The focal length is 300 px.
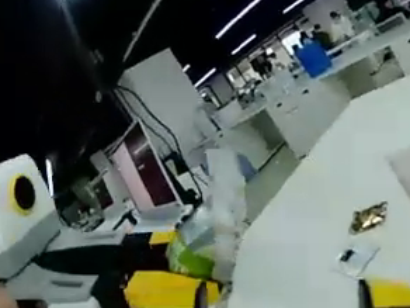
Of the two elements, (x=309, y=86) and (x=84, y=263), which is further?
(x=309, y=86)

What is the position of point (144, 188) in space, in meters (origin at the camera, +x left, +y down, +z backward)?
(0.179, 0.099, -0.838)

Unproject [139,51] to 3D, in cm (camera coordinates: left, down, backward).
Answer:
(116.6, -168.2, -468.9)

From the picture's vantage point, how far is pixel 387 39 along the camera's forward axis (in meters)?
2.141

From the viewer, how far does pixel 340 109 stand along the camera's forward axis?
2.663m

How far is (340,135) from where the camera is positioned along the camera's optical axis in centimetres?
85.4

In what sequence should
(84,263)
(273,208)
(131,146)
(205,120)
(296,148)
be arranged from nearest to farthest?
(84,263) < (273,208) < (131,146) < (296,148) < (205,120)

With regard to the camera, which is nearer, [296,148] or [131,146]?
[131,146]

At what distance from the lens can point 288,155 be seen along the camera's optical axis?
3.761m

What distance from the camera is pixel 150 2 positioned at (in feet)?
11.043

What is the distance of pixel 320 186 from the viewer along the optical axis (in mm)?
646

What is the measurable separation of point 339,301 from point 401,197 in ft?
0.681

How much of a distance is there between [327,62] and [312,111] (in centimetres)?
55.3

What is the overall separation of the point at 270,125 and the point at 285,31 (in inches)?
87.99

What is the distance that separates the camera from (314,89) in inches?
105.76

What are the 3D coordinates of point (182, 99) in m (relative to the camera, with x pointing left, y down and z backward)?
(0.363, -0.857, -4.630)

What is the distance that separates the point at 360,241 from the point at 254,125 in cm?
375.0

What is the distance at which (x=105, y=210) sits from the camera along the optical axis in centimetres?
166.4

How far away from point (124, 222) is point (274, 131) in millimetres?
3104

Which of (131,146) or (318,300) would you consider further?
(131,146)

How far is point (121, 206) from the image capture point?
1.577 metres

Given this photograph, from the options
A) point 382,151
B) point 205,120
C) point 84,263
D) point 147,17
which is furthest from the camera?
point 205,120

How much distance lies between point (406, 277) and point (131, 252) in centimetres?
30.0
